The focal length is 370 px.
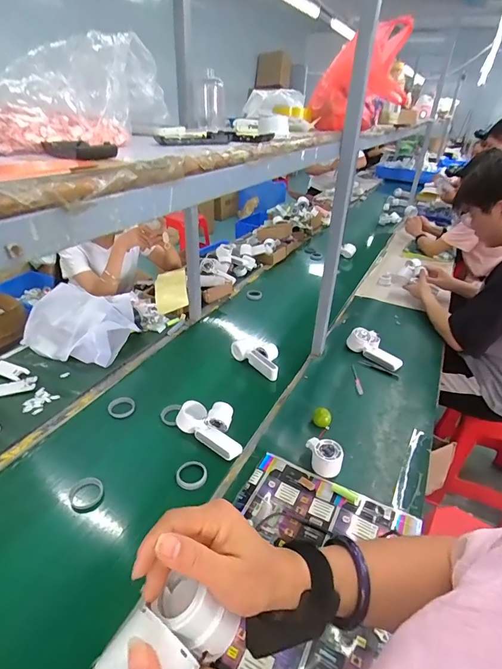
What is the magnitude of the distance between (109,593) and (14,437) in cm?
40.3

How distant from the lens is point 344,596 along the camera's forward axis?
0.32 m

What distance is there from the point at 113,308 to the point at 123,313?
3.1cm

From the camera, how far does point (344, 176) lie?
0.89 metres

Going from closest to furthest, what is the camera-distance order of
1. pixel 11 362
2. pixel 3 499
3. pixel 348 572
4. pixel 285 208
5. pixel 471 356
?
pixel 348 572, pixel 3 499, pixel 11 362, pixel 471 356, pixel 285 208

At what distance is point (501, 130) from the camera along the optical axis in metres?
1.80

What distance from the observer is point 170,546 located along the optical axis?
256 mm

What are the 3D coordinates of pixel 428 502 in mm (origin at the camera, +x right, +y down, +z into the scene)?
(668, 635, 1407)

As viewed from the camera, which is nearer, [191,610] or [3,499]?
[191,610]

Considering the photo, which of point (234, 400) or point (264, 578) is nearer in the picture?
point (264, 578)

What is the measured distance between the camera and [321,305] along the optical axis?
103.4cm

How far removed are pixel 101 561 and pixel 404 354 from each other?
2.915ft

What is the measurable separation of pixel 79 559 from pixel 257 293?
40.01 inches

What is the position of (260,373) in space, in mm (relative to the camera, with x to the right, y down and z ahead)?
(27, 107, 1026)

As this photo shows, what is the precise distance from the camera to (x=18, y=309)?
2333 millimetres

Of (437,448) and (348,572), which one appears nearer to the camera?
(348,572)

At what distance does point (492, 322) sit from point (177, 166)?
107.2 cm

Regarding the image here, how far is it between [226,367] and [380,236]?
5.497ft

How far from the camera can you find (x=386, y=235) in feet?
7.54

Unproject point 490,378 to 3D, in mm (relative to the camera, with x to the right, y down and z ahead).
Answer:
(751, 139, 1169)

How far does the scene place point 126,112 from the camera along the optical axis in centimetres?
47.3

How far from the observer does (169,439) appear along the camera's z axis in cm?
83.0

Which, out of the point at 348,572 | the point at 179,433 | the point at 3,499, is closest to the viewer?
the point at 348,572
